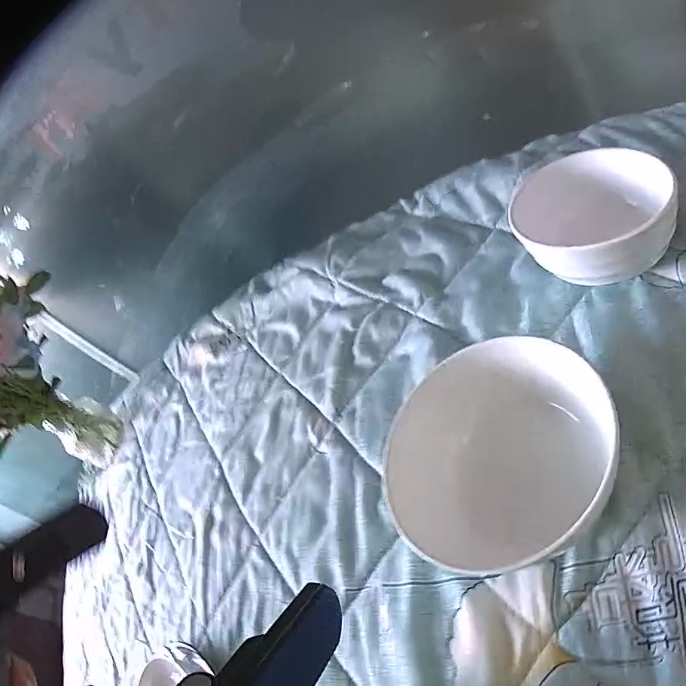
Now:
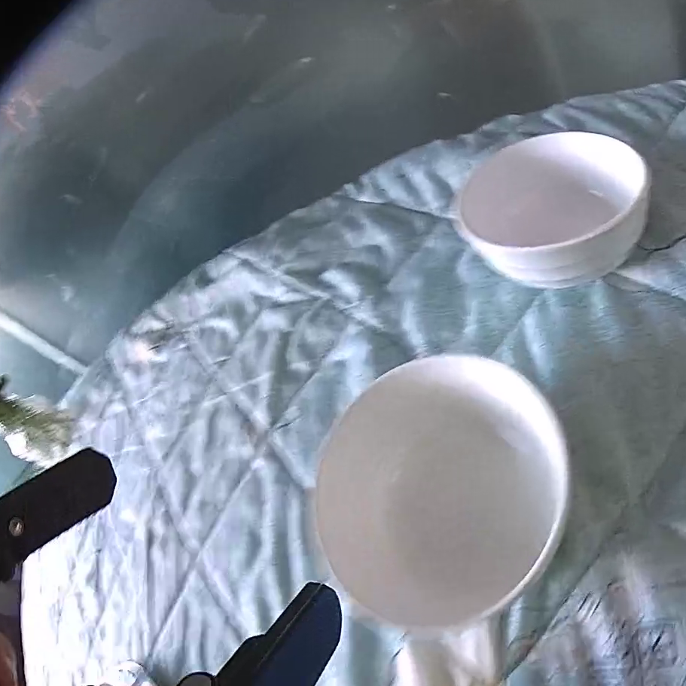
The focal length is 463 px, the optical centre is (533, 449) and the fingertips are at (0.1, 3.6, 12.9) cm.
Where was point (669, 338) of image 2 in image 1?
out of view
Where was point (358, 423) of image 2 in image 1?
[426, 400]
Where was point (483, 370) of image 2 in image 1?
[538, 349]
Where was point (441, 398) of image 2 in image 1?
[501, 376]
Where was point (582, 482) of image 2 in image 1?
[629, 449]
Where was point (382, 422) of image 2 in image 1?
[448, 398]
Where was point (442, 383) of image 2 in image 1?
[502, 363]
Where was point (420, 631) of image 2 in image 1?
[480, 588]
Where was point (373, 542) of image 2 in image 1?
[440, 506]
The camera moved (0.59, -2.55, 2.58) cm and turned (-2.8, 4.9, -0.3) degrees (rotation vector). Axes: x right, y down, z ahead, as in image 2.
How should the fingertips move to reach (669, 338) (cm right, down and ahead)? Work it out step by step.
Match in image 1: out of view, so can't triangulate
Estimated depth: about 21.7 cm
Right of the camera: about 6.7 cm
Down from the camera: about -5.5 cm
From the fingertips = (right, down, depth) - fingertips = (6.7, -5.5, 21.7) - (0.1, 3.6, 12.9) = (6.6, -9.1, 8.8) cm
Between the fingers? no
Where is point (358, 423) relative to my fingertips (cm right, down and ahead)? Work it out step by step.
Match in image 1: (426, 400)
Lens distortion: small
With the camera's turn undone = (426, 400) rotated by (2.8, -4.9, 0.3) degrees = (383, 375)
Parallax in y = 375 - 423 = -48 px
Pixels from centre = 375 - 449 = -74 px
Depth = (focal length * move down - pixels from centre * move ahead) / parallax = (463 * (-2.55) - (-74) * 2.58) / (-48) = (-1180.65 - (-190.92)) / (-48) = -989.73 / (-48) = 20.6 cm
Right of the camera: about -8.2 cm
Down from the camera: about -1.2 cm
From the fingertips = (right, down, depth) - fingertips = (-8.2, -1.2, 20.6) - (0.1, 3.6, 12.9) = (-8.3, -4.8, 7.7) cm
Between the fingers? no
